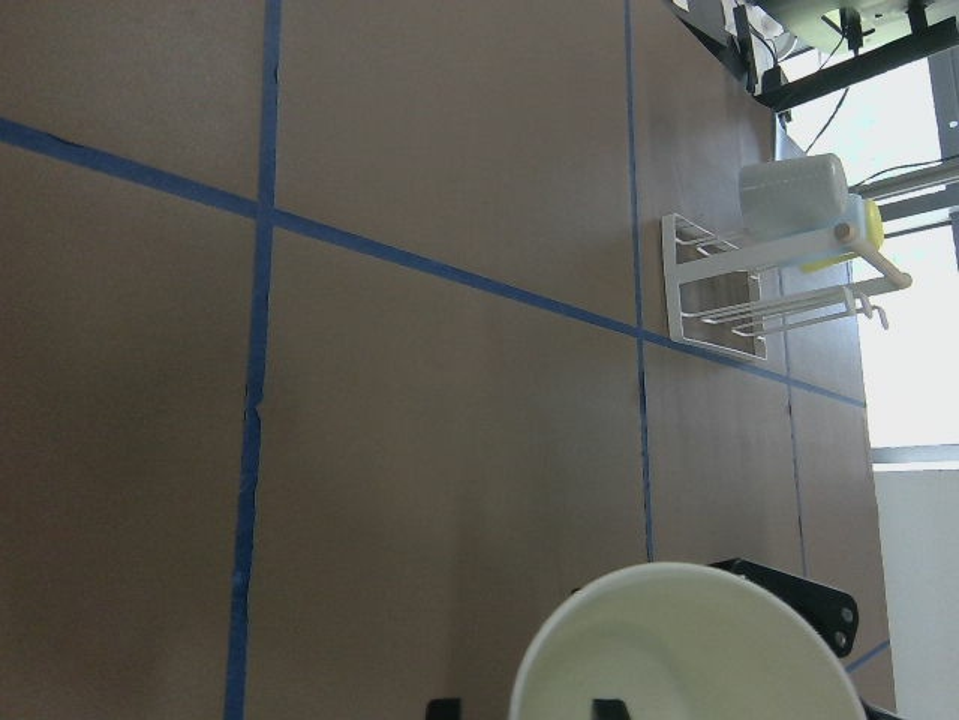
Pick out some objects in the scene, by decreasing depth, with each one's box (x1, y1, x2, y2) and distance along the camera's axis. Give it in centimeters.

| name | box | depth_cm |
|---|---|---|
| white dish rack | [662, 195, 913, 360] | 75.3 |
| white cup | [739, 153, 848, 240] | 65.1 |

